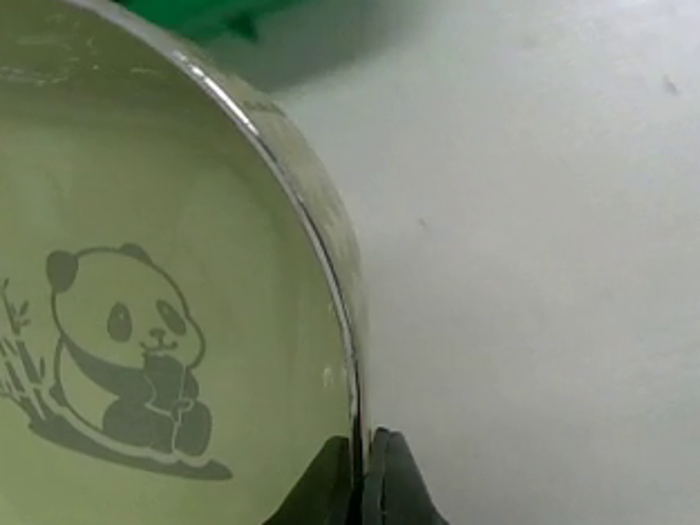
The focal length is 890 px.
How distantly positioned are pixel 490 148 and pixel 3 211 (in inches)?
6.23

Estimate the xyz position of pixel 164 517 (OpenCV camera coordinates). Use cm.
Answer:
(-3.9, 5.4, 18.5)

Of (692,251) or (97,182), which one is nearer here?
(97,182)

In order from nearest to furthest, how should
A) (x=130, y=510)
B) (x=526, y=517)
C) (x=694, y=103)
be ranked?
(x=130, y=510)
(x=694, y=103)
(x=526, y=517)

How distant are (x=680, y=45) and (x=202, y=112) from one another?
0.548 ft

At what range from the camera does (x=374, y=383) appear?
0.989 feet

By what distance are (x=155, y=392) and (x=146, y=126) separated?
2.07 inches

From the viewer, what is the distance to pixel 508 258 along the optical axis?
0.932 ft

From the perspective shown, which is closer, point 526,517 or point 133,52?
point 133,52

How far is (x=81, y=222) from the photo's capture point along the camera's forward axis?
17.2 centimetres

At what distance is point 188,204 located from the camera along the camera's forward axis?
0.165 m

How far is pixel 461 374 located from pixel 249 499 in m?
0.128

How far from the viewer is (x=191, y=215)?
16.5 cm

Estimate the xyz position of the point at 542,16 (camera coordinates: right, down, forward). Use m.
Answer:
(0.060, -0.076, 0.277)

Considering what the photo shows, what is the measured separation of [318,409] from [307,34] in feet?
0.562

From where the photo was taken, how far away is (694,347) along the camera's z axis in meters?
0.266

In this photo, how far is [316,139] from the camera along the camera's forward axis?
0.304 m

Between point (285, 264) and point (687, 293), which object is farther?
point (687, 293)

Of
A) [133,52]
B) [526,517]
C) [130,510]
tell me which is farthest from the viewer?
[526,517]

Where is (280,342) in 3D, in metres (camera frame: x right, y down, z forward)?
(-0.013, 0.015, 0.166)

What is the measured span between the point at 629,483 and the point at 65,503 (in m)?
0.173

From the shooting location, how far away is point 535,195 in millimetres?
280

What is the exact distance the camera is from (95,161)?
16.8cm
